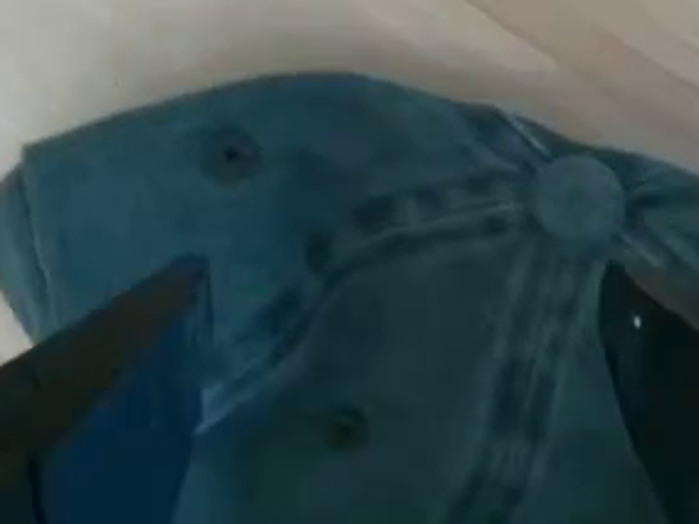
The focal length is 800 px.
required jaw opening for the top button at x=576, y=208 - 16 millimeters
